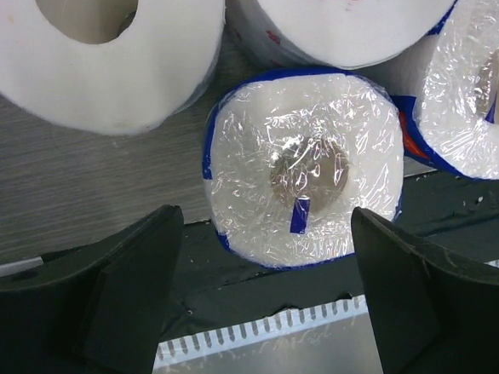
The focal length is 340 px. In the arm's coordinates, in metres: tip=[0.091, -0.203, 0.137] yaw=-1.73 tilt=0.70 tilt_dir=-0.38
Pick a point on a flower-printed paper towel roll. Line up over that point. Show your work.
Flower-printed paper towel roll: at (347, 20)
Spot straight below the gripper: (259, 208)
Error right in the image ≈ 0.038 m
Error up in the image ≈ 0.087 m
Image right, in the arm's axes = (cos(yaw), sin(yaw)) = (cos(-1.73), sin(-1.73)) = (-0.159, -0.987)
Image up, in the arm's axes = (-sin(yaw), cos(yaw)) = (0.987, -0.159)
Move = error right × image right + error up × image up = 0.038 × (-0.159, -0.987) + 0.087 × (0.987, -0.159) = (0.080, -0.051) m
Goal = tip + move = (0.091, -0.203) + (0.080, -0.051) = (0.171, -0.254) m
Distance to move = √(0.080² + (-0.051)²) = 0.095 m
Lined up before the move (within 0.02 m)? 0.095 ≥ 0.02, so no
